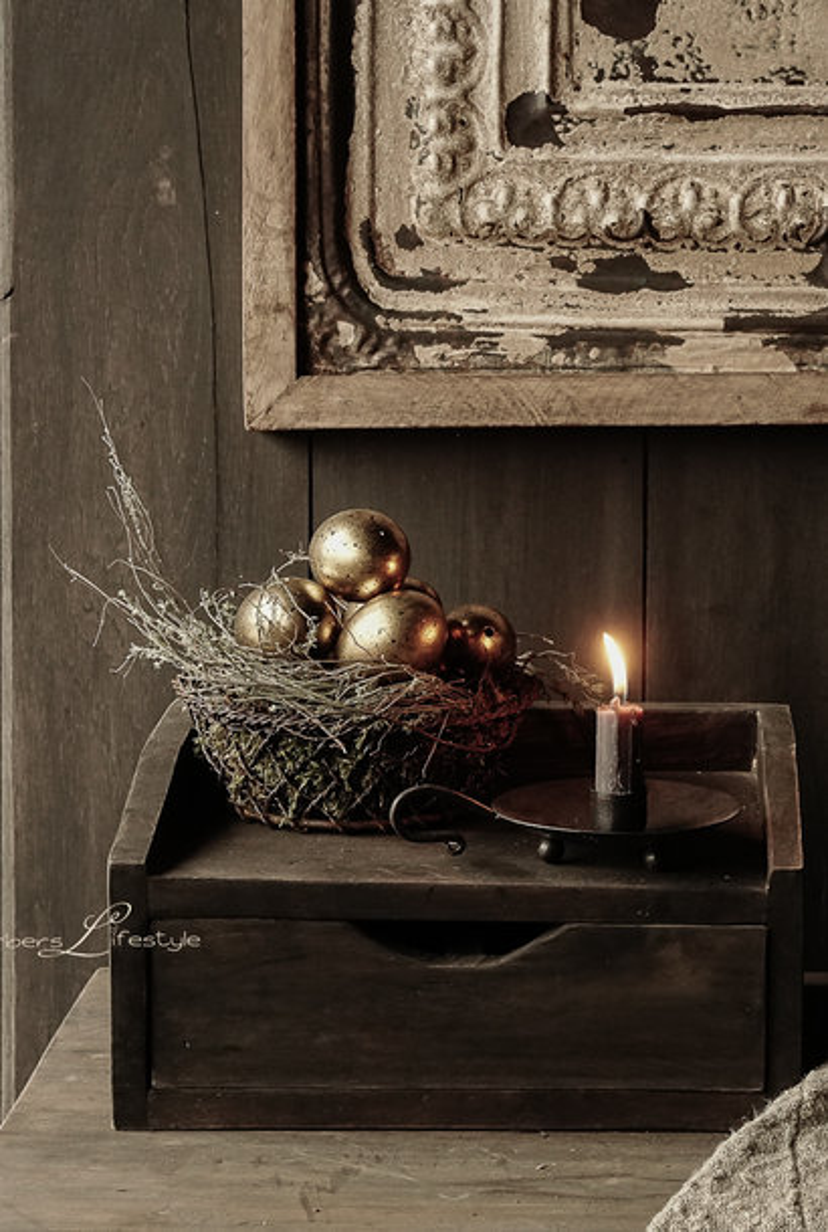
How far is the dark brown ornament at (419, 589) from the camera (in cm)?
202.4
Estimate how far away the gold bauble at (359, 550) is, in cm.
198.7
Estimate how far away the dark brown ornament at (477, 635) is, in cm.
199.1
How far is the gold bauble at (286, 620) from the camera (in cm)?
196.1
